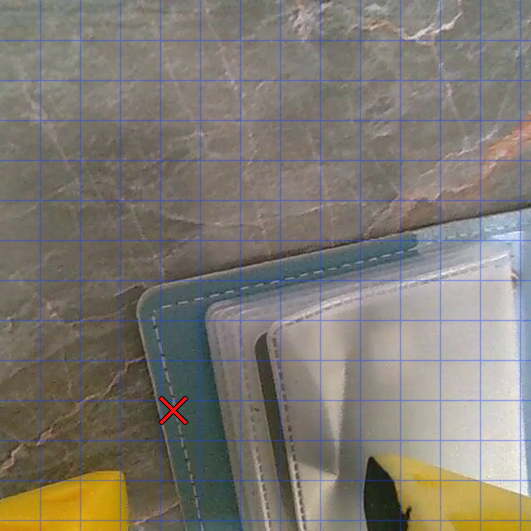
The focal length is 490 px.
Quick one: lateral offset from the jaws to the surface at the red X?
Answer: 1.5cm to the left
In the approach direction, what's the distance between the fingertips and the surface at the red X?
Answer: 1.1cm
